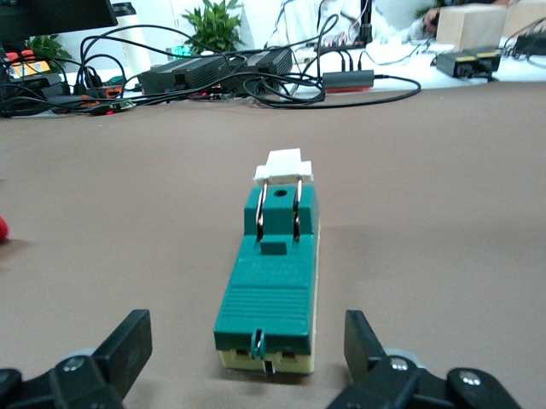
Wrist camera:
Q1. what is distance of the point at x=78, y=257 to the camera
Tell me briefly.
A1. The depth of the point at x=78, y=257 is 25.1cm.

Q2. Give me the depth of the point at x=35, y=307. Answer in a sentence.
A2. Relative to the camera, the point at x=35, y=307 sits at a depth of 21.1cm.

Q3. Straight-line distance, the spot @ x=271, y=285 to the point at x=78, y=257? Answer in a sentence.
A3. The point at x=78, y=257 lies at a distance from the spot @ x=271, y=285 of about 17.3cm.

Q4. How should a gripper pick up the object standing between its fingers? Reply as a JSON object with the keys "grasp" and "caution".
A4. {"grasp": "Close the fingers on the two long sides of the body, near the middle.", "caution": "Use moderate force and keep clear of the exposed metal contacts."}

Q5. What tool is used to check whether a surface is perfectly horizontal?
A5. A spirit level

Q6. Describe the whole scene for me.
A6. A teal and cream device with metal contacts and a white end piece sits on a plain brownish surface, between two black gripper fingers. Behind it is a cluttered area with tangled black cables, dark electronic boxes, cardboard-coloured boxes and green plants. Part of a red object shows at the left edge.

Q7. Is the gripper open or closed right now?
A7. The gripper is open, with its two fingers spread apart.

